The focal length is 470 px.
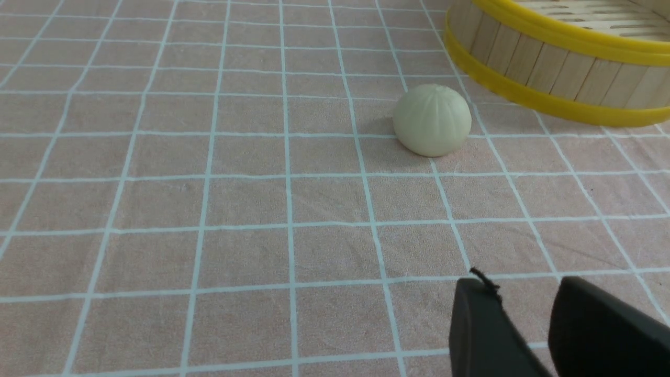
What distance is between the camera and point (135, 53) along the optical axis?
14.60 inches

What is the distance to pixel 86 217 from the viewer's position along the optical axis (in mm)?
256

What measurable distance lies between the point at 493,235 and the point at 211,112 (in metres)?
0.202

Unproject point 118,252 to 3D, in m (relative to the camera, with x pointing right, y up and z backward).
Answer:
(-0.112, -0.030, -0.242)

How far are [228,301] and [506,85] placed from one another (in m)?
0.268

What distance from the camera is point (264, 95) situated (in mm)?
349

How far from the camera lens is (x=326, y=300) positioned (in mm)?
234

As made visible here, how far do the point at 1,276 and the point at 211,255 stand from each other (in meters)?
0.097

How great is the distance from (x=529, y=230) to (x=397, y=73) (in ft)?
0.570

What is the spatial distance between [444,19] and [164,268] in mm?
360

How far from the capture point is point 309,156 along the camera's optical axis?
307mm

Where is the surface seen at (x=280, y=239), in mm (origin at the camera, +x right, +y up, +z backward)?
(-32, -24, -258)

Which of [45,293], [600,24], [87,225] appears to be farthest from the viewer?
[600,24]

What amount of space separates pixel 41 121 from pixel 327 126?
185 millimetres

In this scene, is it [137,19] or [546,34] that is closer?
[546,34]

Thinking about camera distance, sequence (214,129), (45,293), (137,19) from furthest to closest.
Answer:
(137,19)
(214,129)
(45,293)

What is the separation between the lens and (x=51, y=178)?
0.894 ft

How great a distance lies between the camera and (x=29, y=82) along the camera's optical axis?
333 mm

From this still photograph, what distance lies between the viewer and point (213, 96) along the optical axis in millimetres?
342

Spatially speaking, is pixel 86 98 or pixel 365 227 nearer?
pixel 365 227

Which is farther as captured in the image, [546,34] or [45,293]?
[546,34]

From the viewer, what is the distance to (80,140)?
297mm

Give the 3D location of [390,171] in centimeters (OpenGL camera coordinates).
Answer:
(3.3, 1.5, -30.4)
